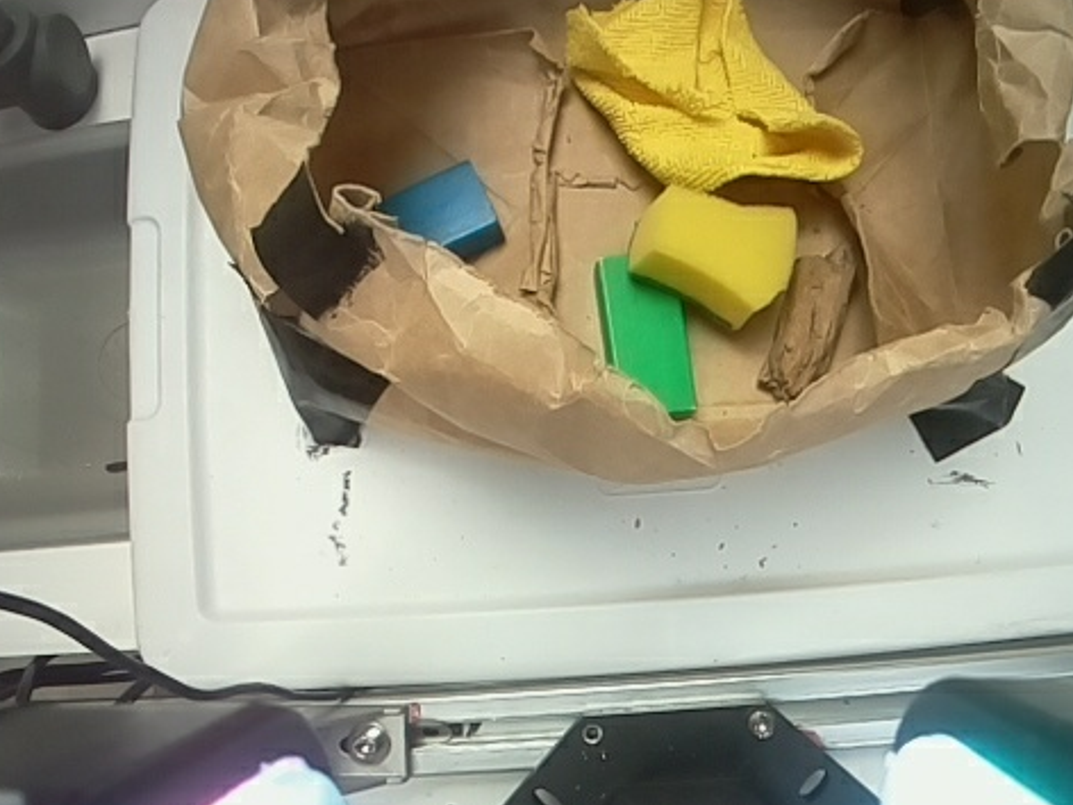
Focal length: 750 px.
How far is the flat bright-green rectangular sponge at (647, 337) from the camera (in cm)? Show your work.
Actual span ≈ 3.0 cm
Opposite edges: (605, 344), (688, 332)
Span in the image = √((688 − 605)² + (344 − 332)²) = 84 px
Depth = focal length × actual span / span in the image = 750 × 3.0 / 84 = 26.8 cm
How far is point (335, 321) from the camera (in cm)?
18.1
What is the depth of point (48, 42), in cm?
29.0
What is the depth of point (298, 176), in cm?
16.9
